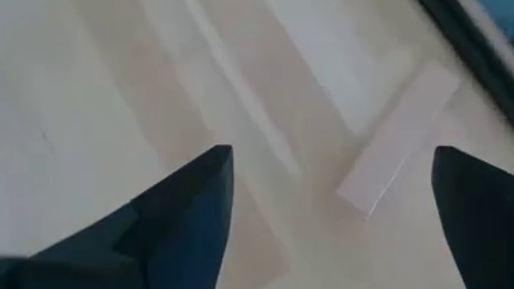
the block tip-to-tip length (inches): 5.1
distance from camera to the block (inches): 13.6
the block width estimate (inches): 1.4
